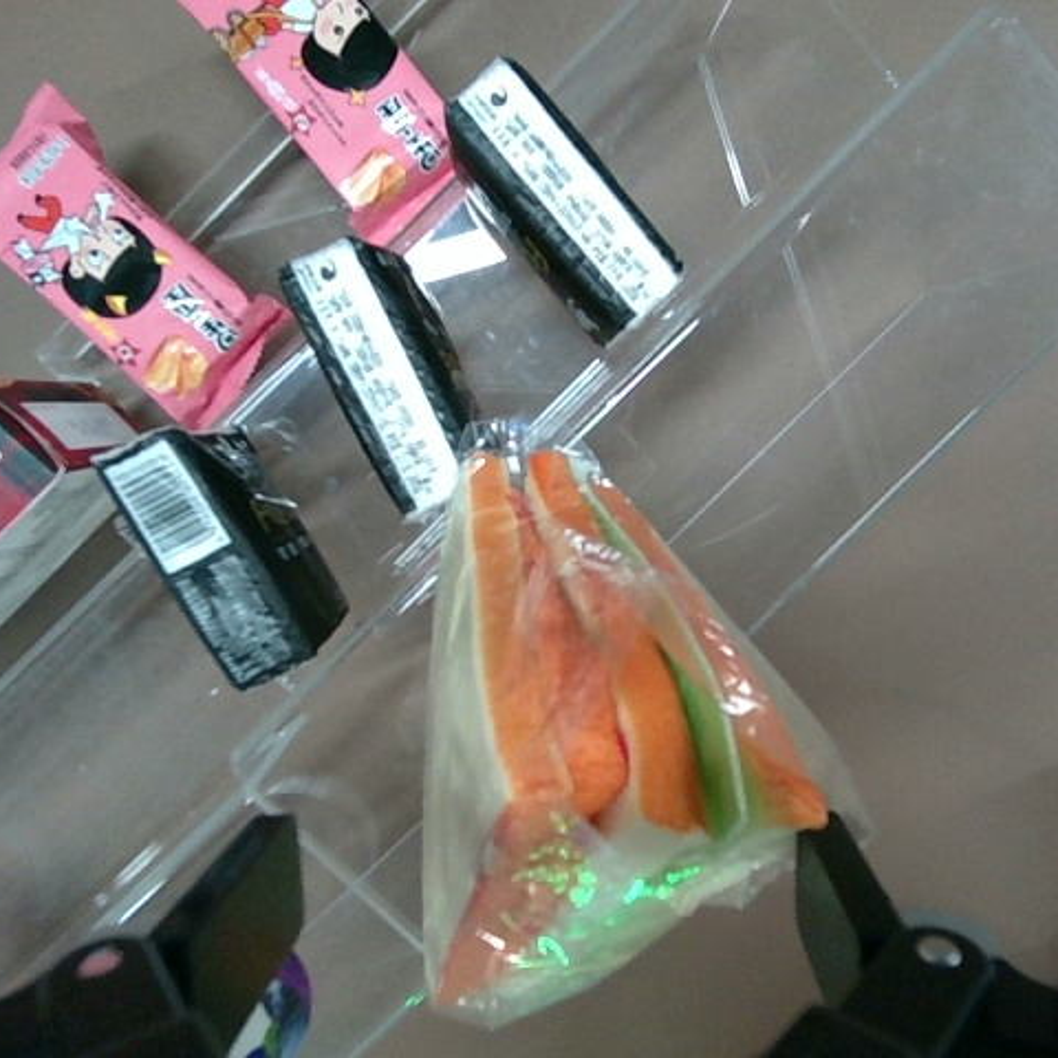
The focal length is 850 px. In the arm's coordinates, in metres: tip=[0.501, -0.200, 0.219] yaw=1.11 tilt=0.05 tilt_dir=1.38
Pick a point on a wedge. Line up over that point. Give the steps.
Wedge: pixel (600, 761)
Going straight down, the gripper lands at: (556, 821)
Gap right in the picture ≈ 0.008 m
Gap up in the picture ≈ 0.018 m
Picture right, in the arm's axes = (cos(yaw), sin(yaw)) = (cos(1.11), sin(1.11)) = (0.445, 0.896)
Picture up, in the arm's axes = (-sin(yaw), cos(yaw)) = (-0.896, 0.445)
Move = gap right * picture right + gap up * picture up = 0.008 * (0.445, 0.896) + 0.018 * (-0.896, 0.445) = (-0.013, 0.015) m
Target = tip + move = (0.501, -0.200) + (-0.013, 0.015) = (0.488, -0.185) m
Distance to move = sqrt((-0.013)^2 + 0.015^2) = 0.01985 m
Lined up already (within 0.02 m)? 0.01985 < 0.02, so yes
